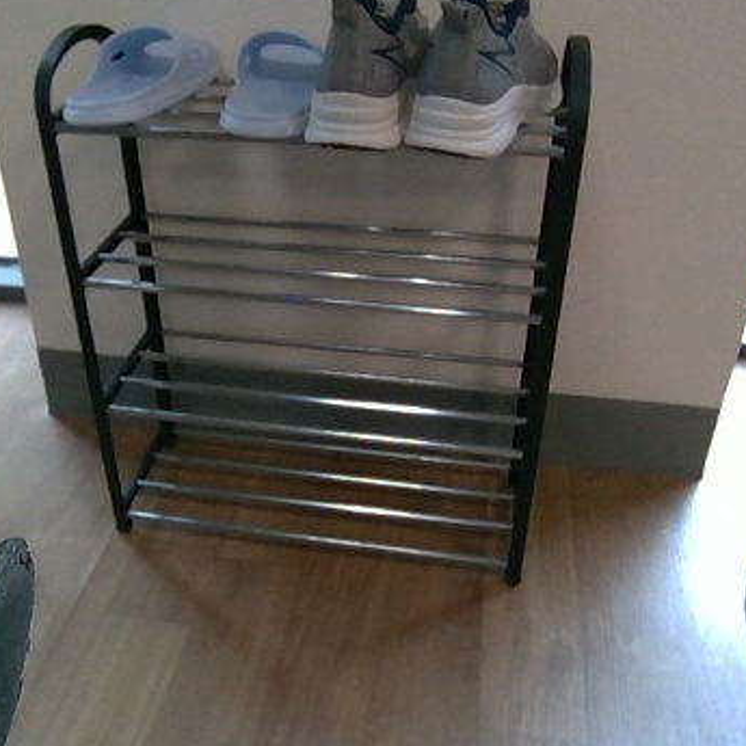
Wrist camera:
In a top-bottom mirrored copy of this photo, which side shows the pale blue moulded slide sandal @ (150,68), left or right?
Left.

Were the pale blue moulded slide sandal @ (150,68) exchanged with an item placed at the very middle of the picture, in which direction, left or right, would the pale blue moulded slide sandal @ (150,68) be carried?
Right.

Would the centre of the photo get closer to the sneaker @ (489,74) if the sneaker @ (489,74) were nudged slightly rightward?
No.

